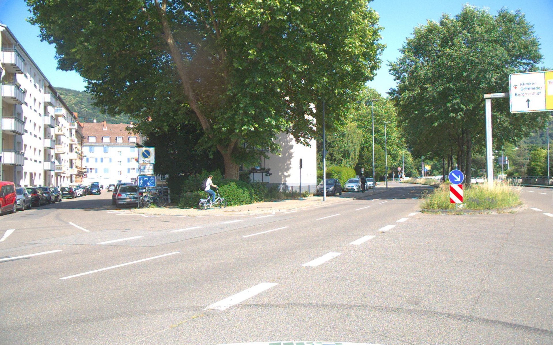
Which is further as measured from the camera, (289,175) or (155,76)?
(289,175)

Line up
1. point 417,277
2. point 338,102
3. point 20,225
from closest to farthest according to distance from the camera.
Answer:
point 417,277 < point 20,225 < point 338,102

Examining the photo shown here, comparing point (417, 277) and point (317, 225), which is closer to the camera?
point (417, 277)

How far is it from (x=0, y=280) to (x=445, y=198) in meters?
18.3

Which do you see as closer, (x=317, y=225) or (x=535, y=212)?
(x=317, y=225)

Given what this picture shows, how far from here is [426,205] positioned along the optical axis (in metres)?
20.6

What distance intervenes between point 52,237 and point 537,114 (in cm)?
3250

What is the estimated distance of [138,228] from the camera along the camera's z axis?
16.3 metres

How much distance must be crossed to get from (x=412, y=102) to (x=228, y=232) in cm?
2296

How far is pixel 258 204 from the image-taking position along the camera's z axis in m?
27.3

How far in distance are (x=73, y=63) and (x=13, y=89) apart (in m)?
15.7

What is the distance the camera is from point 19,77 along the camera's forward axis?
45.7m

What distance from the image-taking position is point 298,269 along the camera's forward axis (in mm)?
7757

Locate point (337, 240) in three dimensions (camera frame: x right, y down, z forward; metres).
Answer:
(1.36, 1.64, 11.23)

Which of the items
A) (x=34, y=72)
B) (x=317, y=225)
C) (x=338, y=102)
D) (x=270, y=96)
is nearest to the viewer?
(x=317, y=225)

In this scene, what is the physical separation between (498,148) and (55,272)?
128 ft

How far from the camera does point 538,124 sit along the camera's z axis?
3197cm

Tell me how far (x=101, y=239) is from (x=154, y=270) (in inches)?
226

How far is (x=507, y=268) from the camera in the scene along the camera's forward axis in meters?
7.72

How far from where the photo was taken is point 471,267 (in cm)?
772

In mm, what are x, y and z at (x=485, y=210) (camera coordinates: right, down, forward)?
(8183, 1573, 18625)

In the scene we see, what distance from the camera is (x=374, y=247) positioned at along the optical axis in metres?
10.1

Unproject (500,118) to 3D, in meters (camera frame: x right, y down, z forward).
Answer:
(16.30, -3.67, 34.53)
